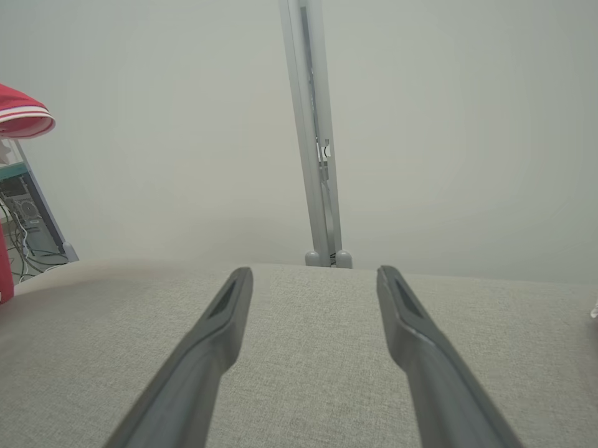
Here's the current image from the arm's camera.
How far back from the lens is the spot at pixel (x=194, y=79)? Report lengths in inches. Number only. 28.1
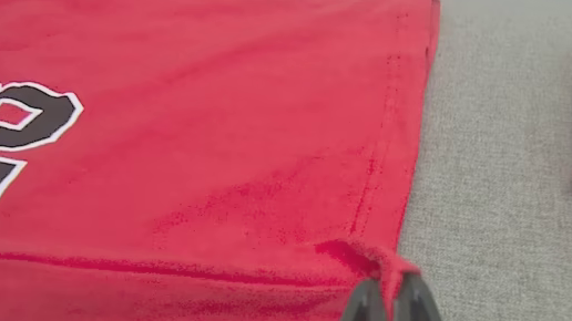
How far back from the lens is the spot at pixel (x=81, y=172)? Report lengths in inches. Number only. 8.5
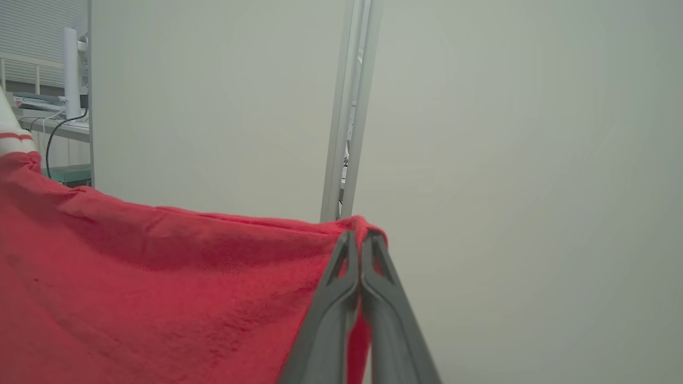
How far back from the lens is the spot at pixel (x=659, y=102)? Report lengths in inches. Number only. 16.1
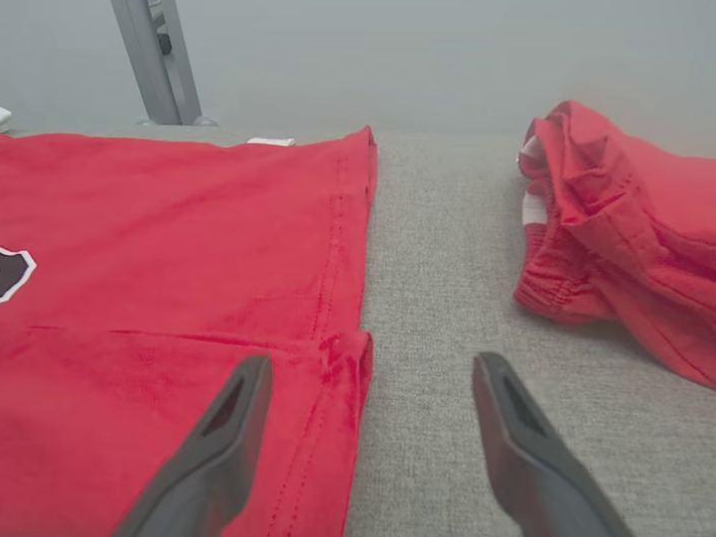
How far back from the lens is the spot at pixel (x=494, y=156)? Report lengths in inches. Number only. 12.4
